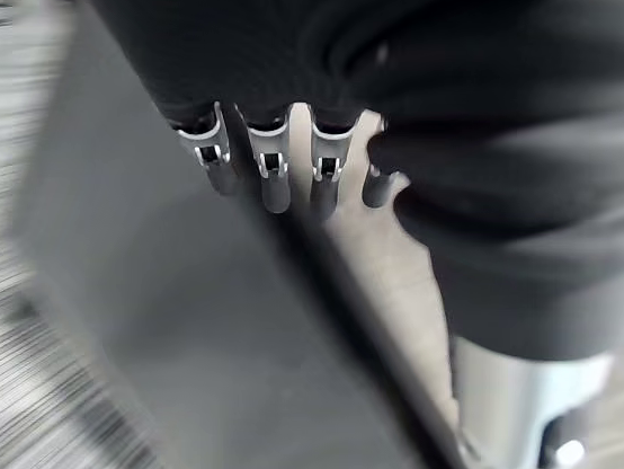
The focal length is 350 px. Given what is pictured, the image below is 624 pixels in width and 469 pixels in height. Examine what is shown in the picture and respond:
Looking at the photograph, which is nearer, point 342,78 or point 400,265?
point 342,78

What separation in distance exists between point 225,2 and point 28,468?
67.2 centimetres

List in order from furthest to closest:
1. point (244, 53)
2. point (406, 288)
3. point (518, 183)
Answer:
point (406, 288) → point (244, 53) → point (518, 183)

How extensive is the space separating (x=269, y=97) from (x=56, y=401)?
25.40 inches

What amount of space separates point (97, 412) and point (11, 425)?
10.8cm

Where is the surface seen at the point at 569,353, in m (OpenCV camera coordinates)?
(0.049, 0.023, 0.067)

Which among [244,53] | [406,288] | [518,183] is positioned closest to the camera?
[518,183]

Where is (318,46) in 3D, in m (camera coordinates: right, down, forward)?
(0.001, -0.036, 0.071)

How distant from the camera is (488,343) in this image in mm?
74

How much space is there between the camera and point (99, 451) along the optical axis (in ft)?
1.748

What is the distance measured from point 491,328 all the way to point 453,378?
2.7 cm

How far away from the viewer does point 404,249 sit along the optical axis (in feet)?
0.797

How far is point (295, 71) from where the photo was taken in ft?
0.264

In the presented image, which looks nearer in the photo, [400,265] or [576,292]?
[576,292]

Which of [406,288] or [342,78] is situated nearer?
[342,78]

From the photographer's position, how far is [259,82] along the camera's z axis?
8.8cm

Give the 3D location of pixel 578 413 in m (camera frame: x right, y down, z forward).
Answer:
(0.056, 0.038, 0.072)

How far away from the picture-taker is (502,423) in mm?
79

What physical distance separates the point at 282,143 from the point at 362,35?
0.090 metres

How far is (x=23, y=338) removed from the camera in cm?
52.9

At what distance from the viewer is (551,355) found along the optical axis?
0.068m

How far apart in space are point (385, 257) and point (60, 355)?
1.890 feet

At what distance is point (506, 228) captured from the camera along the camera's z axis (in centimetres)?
6.3
